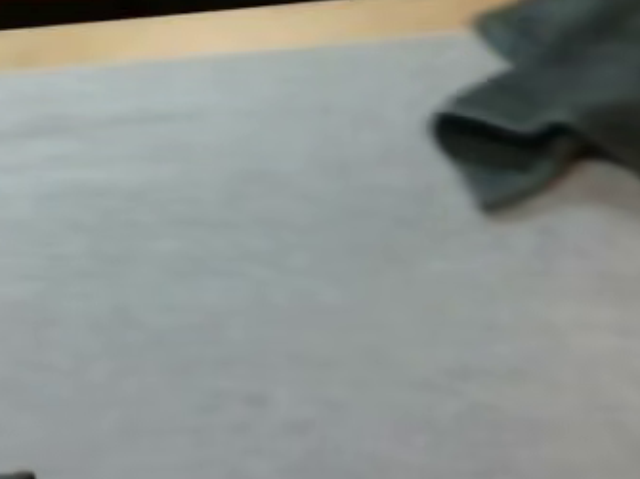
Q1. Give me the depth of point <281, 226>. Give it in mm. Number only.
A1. 604

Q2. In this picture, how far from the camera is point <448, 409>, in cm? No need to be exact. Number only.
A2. 49

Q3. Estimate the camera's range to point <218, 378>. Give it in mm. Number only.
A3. 528

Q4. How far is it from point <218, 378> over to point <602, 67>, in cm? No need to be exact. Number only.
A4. 26

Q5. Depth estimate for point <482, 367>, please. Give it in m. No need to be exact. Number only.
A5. 0.50

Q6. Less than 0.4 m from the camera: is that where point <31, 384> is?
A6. no

